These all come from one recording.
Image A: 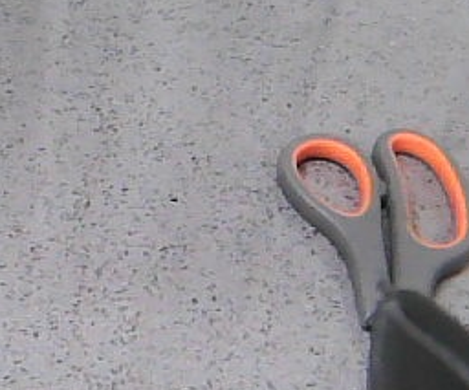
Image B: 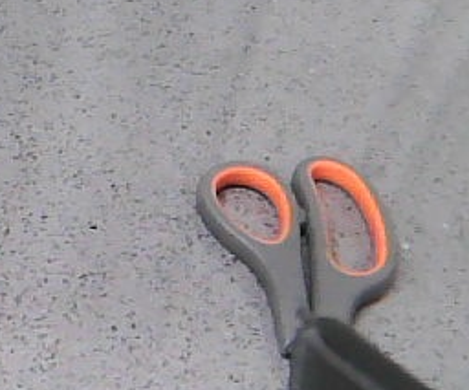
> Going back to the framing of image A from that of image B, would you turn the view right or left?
left
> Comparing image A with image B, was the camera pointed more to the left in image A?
yes
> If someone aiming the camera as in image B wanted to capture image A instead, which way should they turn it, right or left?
left
